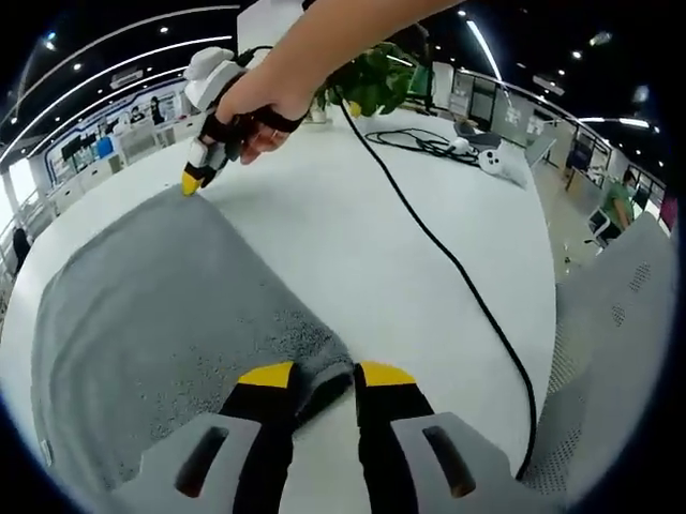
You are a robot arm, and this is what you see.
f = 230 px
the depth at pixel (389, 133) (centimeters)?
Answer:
58.3
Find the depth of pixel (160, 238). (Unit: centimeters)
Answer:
20.4
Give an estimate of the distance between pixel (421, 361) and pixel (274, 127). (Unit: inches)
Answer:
11.1
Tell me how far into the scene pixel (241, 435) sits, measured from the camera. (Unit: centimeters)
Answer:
5.0
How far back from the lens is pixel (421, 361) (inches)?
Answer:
5.1
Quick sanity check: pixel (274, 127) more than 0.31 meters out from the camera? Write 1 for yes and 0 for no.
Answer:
0
